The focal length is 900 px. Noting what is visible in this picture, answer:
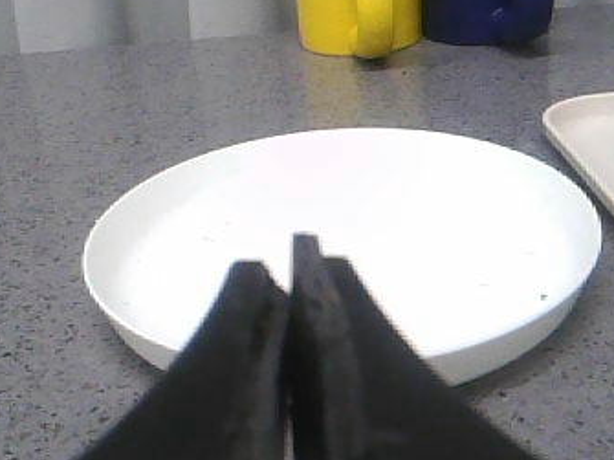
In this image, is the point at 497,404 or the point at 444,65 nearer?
the point at 497,404

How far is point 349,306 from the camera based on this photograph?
0.105 meters

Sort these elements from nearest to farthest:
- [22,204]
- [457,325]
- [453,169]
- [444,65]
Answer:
[457,325] → [453,169] → [22,204] → [444,65]

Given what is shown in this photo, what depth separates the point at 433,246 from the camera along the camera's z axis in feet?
1.143

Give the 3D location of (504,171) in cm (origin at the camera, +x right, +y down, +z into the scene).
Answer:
(8.1, -2.4, 37.2)

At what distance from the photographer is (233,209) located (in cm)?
39.0

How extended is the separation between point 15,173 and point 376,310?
391 mm

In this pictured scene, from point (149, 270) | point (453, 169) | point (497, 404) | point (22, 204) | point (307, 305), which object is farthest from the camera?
point (22, 204)

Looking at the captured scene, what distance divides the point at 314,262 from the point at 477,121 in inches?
14.50

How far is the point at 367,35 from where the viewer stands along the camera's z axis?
0.554 metres

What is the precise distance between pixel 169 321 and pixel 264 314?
215 mm

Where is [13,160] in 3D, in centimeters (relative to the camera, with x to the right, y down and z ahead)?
(-15.7, -3.7, 47.8)

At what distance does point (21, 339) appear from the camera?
1.044 ft

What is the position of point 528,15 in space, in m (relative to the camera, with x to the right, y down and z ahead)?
(0.137, -0.132, 0.548)

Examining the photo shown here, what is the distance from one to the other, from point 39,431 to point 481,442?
219 mm

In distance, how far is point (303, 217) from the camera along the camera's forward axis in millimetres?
384

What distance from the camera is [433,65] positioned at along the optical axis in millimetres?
569

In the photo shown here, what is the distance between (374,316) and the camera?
10.3 cm

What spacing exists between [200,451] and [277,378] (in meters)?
0.028

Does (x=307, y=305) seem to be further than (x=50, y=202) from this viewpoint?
No

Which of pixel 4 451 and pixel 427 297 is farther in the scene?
pixel 427 297

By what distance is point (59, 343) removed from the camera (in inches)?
12.36

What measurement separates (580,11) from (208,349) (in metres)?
0.625
